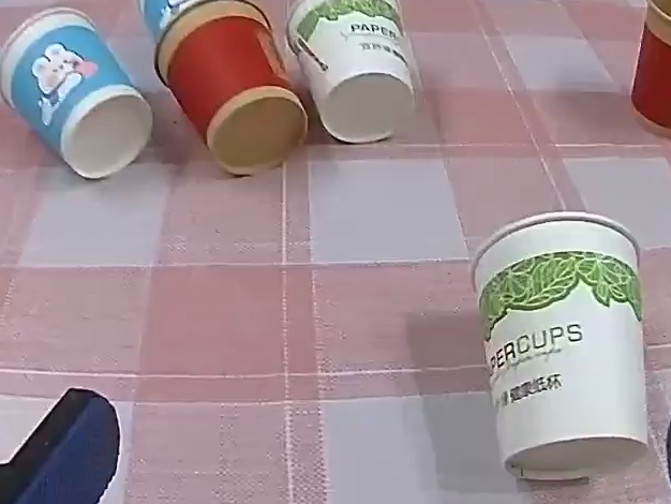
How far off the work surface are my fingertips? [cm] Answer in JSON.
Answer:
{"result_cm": 12.2}
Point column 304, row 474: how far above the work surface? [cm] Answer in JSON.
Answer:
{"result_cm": 0.0}
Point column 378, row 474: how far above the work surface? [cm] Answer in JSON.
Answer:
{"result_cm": 0.0}
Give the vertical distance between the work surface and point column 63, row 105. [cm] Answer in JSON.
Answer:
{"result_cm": 4.9}
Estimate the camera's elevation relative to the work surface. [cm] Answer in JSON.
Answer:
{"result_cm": 23.6}
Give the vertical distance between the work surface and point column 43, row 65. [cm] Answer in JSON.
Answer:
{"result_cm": 5.9}
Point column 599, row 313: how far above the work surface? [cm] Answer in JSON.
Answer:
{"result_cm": 6.5}
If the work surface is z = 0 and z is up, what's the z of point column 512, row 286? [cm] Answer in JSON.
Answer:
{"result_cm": 6.0}
